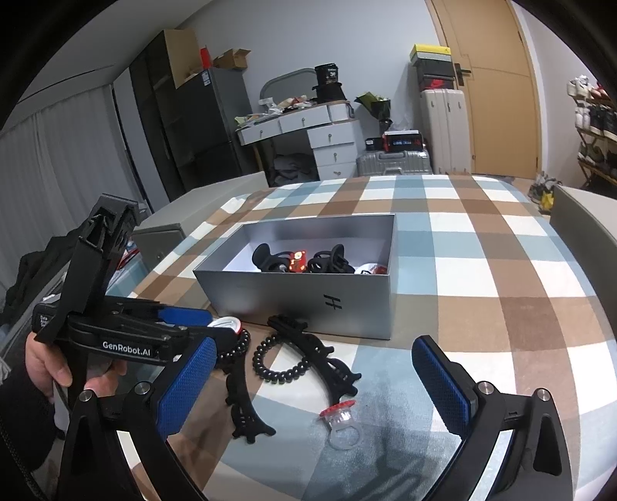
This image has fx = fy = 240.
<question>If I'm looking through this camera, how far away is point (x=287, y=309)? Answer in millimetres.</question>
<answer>approx. 194 millimetres</answer>
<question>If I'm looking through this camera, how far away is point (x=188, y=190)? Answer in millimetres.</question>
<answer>approx. 2329 millimetres</answer>
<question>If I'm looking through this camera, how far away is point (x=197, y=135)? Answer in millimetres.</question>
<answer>approx. 1802 millimetres</answer>
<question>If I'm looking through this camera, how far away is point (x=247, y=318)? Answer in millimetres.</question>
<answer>approx. 225 millimetres</answer>
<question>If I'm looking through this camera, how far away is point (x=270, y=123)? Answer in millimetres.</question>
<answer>approx. 1588 millimetres</answer>
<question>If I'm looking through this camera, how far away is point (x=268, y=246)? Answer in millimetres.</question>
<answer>approx. 270 millimetres</answer>
